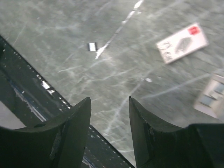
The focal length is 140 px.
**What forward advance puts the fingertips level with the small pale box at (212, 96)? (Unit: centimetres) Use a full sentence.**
For the fingertips to be even with the small pale box at (212, 96), the arm must advance 2.7 centimetres.

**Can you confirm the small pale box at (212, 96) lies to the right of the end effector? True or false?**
True

